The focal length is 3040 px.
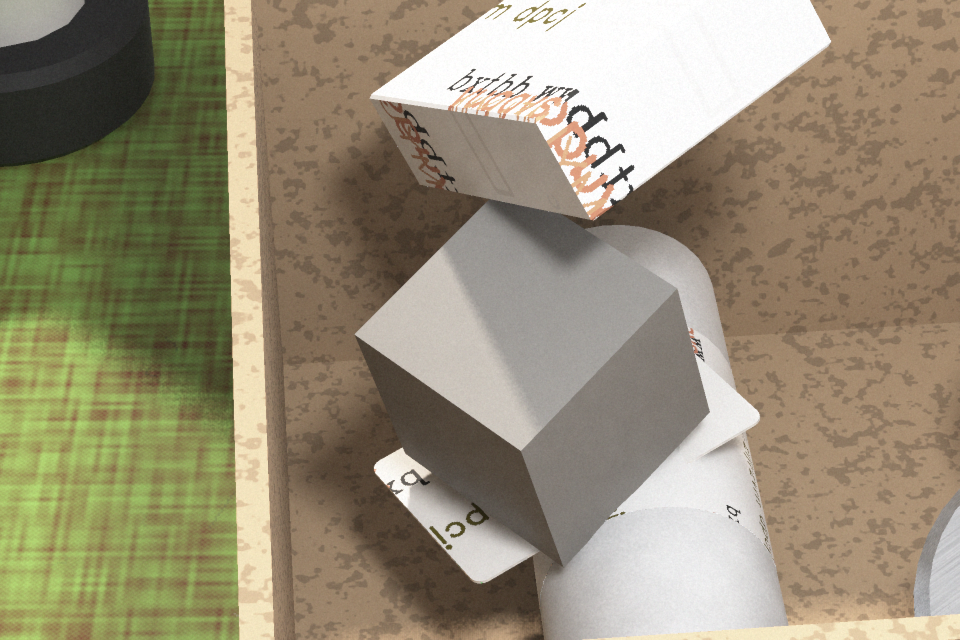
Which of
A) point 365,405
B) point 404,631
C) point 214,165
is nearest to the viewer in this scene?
point 404,631

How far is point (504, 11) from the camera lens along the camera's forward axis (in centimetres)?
76.4

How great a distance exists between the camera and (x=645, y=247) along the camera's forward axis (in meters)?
0.827

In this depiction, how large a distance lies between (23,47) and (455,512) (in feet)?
0.902

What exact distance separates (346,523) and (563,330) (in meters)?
0.140

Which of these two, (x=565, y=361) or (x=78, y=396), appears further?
(x=78, y=396)

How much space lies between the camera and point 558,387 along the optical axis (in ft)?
2.310

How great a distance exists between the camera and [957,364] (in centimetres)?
87.8

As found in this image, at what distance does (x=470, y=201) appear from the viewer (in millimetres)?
851

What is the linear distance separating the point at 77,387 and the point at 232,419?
0.159ft

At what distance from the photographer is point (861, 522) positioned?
0.826m

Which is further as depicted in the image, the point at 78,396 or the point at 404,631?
the point at 78,396

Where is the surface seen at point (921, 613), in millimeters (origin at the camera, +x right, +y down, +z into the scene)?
(104, 69, 714)

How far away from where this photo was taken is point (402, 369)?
2.352ft

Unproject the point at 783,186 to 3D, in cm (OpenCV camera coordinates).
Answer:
(8.5, -3.8, 85.7)

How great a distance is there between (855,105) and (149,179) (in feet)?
0.788

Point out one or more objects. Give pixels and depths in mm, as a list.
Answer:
- block [536,372]: 708 mm

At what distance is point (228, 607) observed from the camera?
809 mm
